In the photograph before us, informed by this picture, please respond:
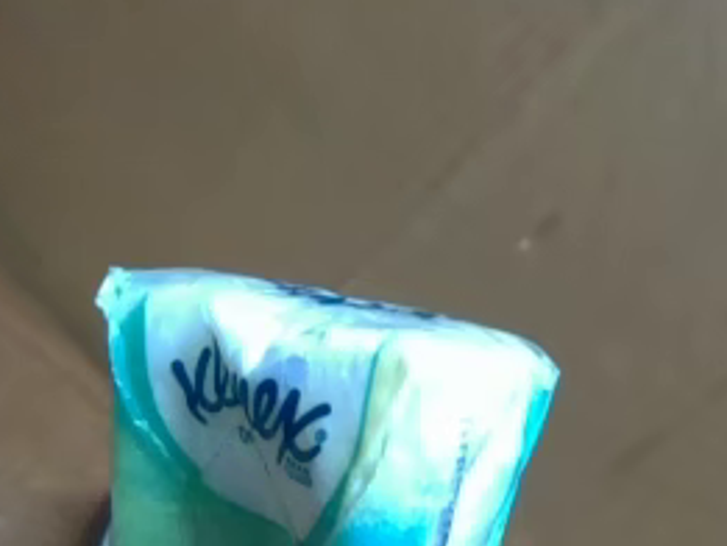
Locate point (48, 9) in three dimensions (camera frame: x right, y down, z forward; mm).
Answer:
(-154, -128, 454)

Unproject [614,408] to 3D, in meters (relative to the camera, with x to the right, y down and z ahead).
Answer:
(0.107, 0.058, 0.380)

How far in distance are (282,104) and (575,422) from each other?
19.1 centimetres

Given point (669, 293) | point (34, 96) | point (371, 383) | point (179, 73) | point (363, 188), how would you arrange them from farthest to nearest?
1. point (34, 96)
2. point (179, 73)
3. point (363, 188)
4. point (669, 293)
5. point (371, 383)

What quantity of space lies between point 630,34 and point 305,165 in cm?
15.2

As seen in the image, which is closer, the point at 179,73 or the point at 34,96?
the point at 179,73

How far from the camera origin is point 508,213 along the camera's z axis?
1.240 feet

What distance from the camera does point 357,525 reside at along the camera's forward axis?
0.286 feet

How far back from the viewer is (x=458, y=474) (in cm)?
9.1

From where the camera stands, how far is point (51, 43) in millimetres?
458

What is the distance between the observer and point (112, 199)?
0.466 m

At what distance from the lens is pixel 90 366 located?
1.595ft

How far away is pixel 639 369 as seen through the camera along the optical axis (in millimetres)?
370

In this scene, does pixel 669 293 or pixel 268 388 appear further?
pixel 669 293

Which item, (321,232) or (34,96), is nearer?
(321,232)

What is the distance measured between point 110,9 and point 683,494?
1.123 feet

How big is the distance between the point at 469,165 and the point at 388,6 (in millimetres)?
73

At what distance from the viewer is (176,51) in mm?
428

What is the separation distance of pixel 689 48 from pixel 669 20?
0.49 inches

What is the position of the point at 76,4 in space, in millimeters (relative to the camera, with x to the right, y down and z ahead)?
(-137, -128, 446)

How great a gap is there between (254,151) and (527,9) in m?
0.141

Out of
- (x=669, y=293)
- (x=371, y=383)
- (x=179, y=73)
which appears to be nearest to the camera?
(x=371, y=383)

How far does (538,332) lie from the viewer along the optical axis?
1.268ft
